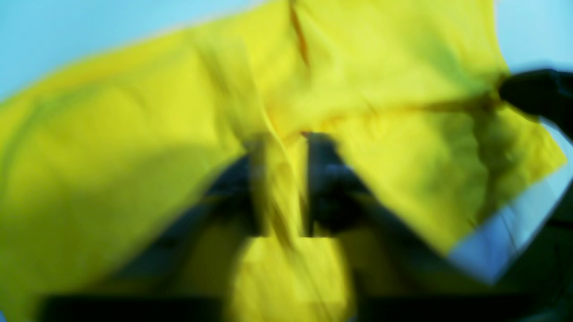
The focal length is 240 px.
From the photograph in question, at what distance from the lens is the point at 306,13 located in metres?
0.177

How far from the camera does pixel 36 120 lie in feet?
0.418

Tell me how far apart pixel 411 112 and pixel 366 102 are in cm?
4.7

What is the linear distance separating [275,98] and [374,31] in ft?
0.342

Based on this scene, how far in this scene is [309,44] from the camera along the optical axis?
173 millimetres

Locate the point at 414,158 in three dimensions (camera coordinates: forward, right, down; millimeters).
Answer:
(201, 102, -5)

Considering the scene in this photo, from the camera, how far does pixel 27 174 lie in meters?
0.124

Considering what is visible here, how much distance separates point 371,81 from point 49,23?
0.208 meters

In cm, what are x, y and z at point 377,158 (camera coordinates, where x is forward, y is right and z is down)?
(19.2, 6.8, -0.4)

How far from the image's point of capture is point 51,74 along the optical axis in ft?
0.448

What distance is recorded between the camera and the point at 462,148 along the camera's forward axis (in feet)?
0.706

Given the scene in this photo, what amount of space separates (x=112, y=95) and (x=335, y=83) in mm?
138

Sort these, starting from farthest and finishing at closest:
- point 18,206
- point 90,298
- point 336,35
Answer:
point 336,35
point 18,206
point 90,298

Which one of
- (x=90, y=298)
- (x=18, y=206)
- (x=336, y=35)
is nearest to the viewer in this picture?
(x=90, y=298)

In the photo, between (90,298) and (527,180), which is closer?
(90,298)

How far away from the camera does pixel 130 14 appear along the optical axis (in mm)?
149

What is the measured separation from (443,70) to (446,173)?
0.089 meters

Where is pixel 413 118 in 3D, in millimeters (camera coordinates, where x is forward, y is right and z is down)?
(201, 101, -37)

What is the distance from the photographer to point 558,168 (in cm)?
24.7

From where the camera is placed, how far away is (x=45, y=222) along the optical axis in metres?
0.127

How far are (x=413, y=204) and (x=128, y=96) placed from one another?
0.215m

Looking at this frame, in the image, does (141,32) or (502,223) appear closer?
(141,32)

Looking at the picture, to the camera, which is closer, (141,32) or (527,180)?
(141,32)
